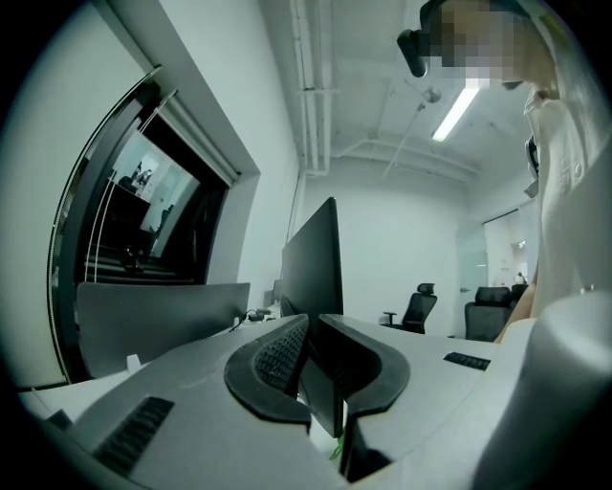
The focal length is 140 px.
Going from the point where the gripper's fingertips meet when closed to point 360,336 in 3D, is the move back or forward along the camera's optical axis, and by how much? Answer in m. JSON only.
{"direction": "back", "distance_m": 0.041}

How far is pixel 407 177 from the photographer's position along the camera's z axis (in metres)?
2.466

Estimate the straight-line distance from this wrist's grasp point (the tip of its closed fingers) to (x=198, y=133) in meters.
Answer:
0.982

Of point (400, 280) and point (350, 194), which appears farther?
point (350, 194)

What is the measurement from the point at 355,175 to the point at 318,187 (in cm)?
74.6

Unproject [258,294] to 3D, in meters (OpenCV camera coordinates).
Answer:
(-0.447, 0.433, 1.174)

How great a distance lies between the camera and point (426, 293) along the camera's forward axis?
6.278 ft

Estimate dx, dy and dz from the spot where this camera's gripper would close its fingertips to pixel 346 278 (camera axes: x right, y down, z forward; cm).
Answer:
(55.2, 48.2, 204.9)

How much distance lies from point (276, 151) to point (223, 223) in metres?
0.839

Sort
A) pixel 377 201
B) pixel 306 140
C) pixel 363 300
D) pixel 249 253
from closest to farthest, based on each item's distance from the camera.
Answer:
1. pixel 249 253
2. pixel 306 140
3. pixel 363 300
4. pixel 377 201

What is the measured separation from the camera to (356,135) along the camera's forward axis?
7.195 ft

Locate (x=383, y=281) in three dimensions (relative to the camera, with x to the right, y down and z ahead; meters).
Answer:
(1.169, 0.598, 2.117)

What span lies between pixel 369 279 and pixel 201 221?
2241mm

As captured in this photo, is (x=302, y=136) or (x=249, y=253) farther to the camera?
(x=302, y=136)

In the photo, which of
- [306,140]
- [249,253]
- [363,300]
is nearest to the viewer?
[249,253]

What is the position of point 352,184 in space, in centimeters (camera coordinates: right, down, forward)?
(76.9, -110.3, 248.0)

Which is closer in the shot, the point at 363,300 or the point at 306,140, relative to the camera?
the point at 306,140

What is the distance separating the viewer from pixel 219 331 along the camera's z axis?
566mm

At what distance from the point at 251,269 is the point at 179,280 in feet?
1.615

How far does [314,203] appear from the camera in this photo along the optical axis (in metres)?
2.428

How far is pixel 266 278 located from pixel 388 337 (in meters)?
1.379

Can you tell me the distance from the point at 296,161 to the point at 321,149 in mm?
517

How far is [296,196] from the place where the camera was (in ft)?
6.928

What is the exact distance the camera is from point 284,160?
57.33 inches

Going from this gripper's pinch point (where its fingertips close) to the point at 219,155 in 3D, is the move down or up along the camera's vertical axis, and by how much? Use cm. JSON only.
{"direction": "up", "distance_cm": 61.6}

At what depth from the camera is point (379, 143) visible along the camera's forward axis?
210.0 cm

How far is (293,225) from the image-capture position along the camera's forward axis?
6.569 feet
